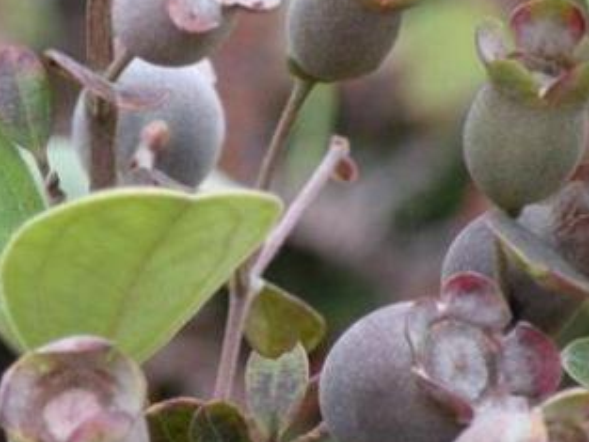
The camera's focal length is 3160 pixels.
Q: If you stretched a string from the green berry @ (382, 397) straight to the thin twig @ (264, 260), how long would it be (centimeters)?
A: 1.9 cm
Q: I'd like the distance from the camera to the green berry @ (382, 397).
A) 41.7 cm B) 19.5 cm
A: B) 19.5 cm
Q: For this image, determine the depth of the surface at (196, 264).
A) 18.5 cm B) 9.1 cm C) 2.2 cm D) 4.5 cm
A: A) 18.5 cm
Q: Compute the depth of the berry stem @ (283, 132) in camera coordinates.
A) 21.4 cm B) 38.5 cm C) 69.3 cm
A: A) 21.4 cm
Q: Does the surface at (93, 352) lie farther from the camera than the thin twig @ (264, 260)?
A) Yes B) No
A: B) No
Q: How far does the surface at (159, 271) lie from the point of view of this shot?
A) 18.6 cm B) 4.0 cm C) 8.7 cm
A: A) 18.6 cm
Q: Find the depth of the surface at (524, 313).
A) 20.6 cm B) 9.4 cm C) 44.8 cm
A: A) 20.6 cm
